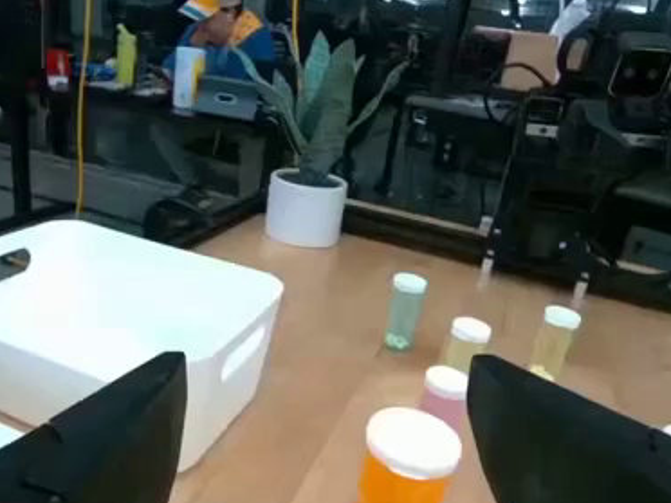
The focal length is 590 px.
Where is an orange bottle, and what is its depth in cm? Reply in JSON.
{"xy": [412, 440], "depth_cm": 27.2}
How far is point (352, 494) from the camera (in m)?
0.328
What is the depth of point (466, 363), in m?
0.414
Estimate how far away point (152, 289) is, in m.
0.435
